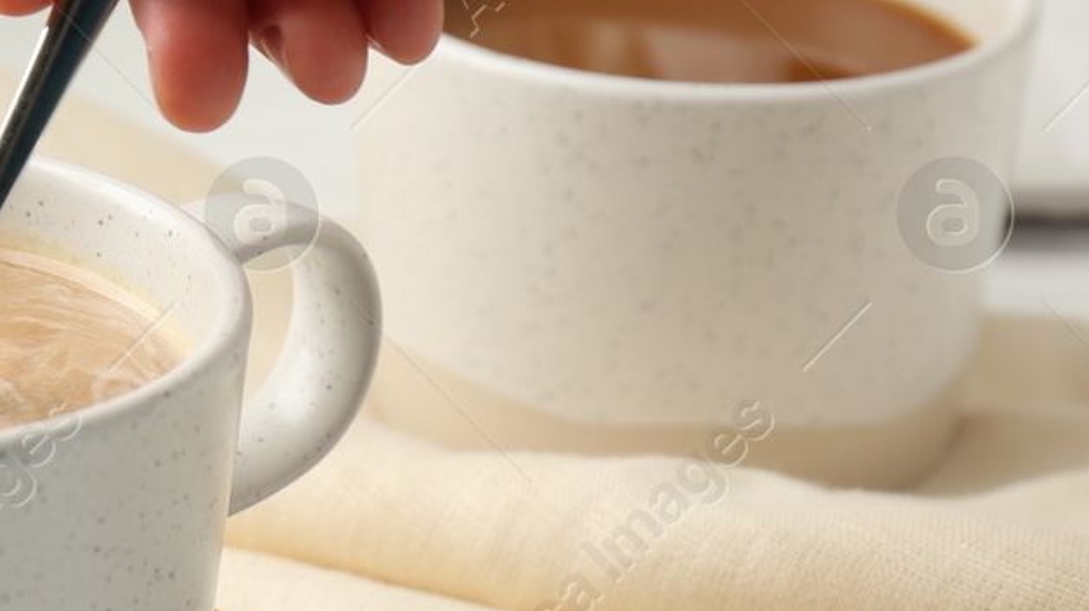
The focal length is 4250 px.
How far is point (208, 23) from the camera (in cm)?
56.8
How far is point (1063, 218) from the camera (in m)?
0.718
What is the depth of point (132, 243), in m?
0.505
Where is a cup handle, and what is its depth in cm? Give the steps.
Location: (309, 357)
Edges: (250, 509), (336, 224)
Size in the image = √((336 − 250)² + (509 − 224)²) = 298 px
Real size ≈ 3.6 cm
Distance from the camera = focal length × real size / size in the image = 4250 × 3.6 / 298 = 51.3 cm
